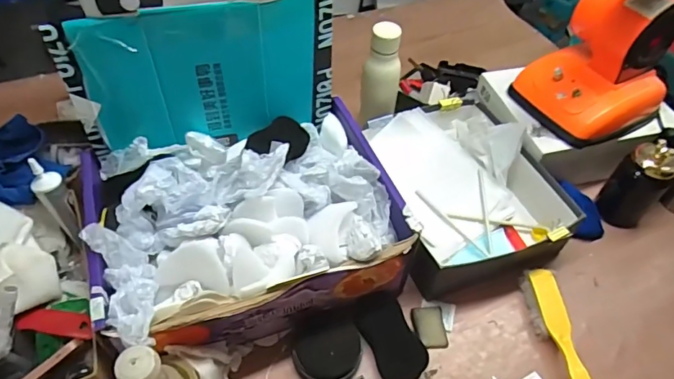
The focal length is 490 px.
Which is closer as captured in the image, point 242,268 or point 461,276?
point 242,268

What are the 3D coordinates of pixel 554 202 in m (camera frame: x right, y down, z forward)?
(0.345, 0.021, 0.774)

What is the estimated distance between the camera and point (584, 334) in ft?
2.271

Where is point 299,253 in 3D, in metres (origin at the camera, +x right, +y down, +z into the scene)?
(-0.048, 0.082, 0.619)

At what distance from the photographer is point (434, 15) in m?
1.245

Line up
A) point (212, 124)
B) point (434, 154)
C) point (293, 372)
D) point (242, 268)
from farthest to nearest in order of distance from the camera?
point (434, 154) > point (212, 124) > point (293, 372) > point (242, 268)

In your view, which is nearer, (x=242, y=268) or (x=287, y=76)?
(x=242, y=268)

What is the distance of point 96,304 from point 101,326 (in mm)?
28

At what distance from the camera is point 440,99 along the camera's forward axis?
882 mm

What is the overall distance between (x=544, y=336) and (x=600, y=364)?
0.076 m

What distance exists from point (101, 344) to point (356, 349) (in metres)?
0.314

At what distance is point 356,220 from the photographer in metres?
0.637

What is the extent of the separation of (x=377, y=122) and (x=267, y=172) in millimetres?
294

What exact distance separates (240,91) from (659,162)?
63.9 cm

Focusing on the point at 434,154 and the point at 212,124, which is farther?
the point at 434,154

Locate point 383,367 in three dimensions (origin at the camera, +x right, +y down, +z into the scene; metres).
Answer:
(0.064, 0.244, 0.668)

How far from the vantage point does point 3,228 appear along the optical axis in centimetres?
64.3

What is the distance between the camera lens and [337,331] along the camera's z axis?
2.153 feet

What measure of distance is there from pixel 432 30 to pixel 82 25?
2.925 ft

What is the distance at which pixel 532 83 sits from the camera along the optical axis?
81.7 centimetres

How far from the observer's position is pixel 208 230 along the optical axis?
0.604 m

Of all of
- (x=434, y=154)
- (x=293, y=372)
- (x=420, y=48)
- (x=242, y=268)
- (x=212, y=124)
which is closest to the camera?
(x=242, y=268)

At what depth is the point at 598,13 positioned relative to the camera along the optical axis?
76.1 cm
